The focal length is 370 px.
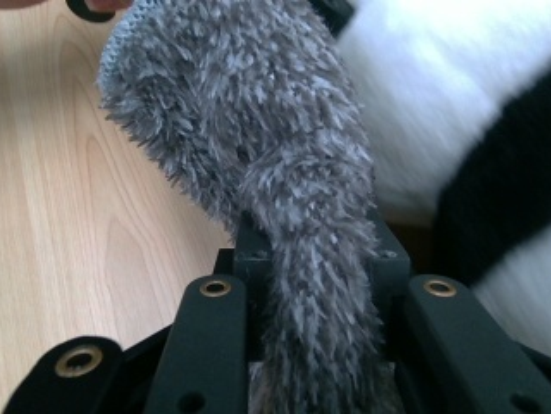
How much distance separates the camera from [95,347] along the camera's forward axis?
6.0cm

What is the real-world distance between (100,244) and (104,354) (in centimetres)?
14.8

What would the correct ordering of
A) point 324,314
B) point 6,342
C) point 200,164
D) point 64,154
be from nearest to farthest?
point 324,314
point 200,164
point 6,342
point 64,154

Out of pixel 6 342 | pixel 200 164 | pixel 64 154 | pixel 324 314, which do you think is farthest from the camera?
pixel 64 154

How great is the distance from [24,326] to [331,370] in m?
0.180

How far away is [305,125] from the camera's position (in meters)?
0.085

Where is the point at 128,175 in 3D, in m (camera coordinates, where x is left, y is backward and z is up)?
(0.081, -0.204, 0.017)

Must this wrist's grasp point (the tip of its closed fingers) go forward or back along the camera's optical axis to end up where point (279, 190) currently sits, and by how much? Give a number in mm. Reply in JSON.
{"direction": "back", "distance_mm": 30}

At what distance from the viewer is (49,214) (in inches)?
8.10

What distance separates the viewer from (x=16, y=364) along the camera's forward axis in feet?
0.585

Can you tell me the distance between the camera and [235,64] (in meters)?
0.088

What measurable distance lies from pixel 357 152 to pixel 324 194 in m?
0.013

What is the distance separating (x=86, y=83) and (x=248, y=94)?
194 millimetres

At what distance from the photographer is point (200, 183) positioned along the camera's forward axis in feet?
0.345

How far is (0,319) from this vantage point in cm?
18.9

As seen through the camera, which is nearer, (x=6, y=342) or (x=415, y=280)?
(x=415, y=280)

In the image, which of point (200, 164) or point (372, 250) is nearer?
point (372, 250)

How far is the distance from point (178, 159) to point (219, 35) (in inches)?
1.40

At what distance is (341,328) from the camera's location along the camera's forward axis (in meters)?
0.072

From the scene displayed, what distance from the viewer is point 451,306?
68 millimetres

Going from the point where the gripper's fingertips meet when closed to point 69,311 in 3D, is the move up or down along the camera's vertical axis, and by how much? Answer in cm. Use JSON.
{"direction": "down", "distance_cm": 4.3}

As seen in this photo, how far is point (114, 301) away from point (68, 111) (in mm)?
128

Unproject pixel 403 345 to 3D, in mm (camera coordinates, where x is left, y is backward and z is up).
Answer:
(-25, -72, -27)

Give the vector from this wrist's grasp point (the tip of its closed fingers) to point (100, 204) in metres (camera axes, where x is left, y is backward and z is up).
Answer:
(0.103, -0.089, 0.010)

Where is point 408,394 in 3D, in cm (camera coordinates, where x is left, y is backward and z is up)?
(-2.4, -6.8, -3.4)

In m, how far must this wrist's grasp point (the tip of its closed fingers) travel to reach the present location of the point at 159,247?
0.099

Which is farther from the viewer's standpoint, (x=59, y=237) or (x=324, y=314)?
(x=59, y=237)
